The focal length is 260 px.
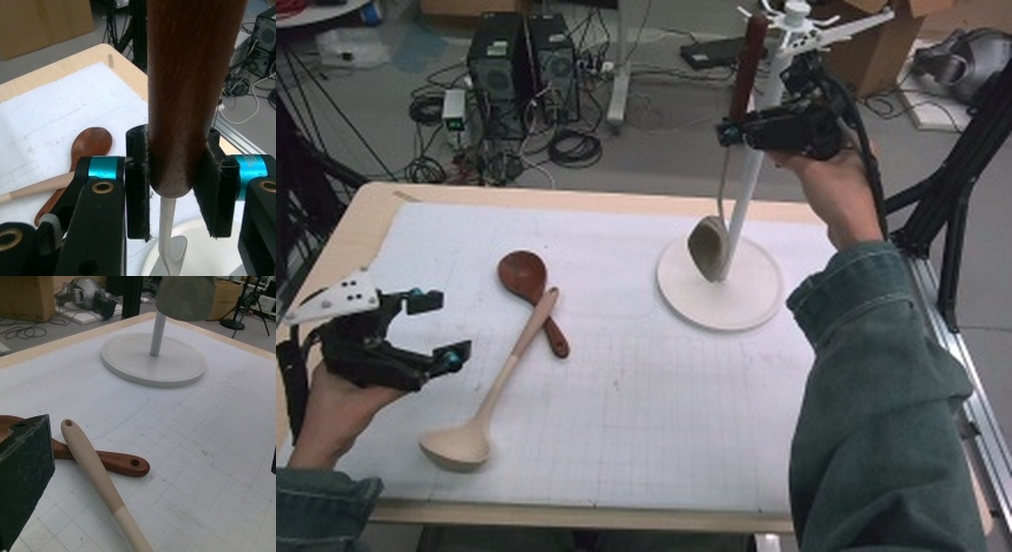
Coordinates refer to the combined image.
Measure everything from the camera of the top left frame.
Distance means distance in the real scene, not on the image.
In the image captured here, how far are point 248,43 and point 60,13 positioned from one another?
129.0 centimetres

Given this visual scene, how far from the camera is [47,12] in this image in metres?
1.76

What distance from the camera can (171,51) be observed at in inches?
2.41

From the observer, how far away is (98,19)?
2.13 m

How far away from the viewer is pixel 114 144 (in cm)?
51.3

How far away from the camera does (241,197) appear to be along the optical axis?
8.0cm

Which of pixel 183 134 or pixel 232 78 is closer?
pixel 183 134

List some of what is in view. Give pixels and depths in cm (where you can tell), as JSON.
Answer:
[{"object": "thin pale shank", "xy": [165, 230]}, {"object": "handle", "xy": [189, 84], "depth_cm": 6.6}]

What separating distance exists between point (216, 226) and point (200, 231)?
0.33 meters

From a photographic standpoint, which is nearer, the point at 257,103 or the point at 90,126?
the point at 90,126

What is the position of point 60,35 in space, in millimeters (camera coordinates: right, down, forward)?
(-573, -759, 1909)

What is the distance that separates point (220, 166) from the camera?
0.08 meters

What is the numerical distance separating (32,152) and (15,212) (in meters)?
0.12

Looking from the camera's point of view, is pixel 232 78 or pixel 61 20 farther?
pixel 61 20

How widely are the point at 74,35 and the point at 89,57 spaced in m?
1.40

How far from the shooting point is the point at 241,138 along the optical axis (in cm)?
129.1

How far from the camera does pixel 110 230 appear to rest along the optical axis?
2.14 inches

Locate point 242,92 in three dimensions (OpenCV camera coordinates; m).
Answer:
(0.623, -0.271, 1.509)
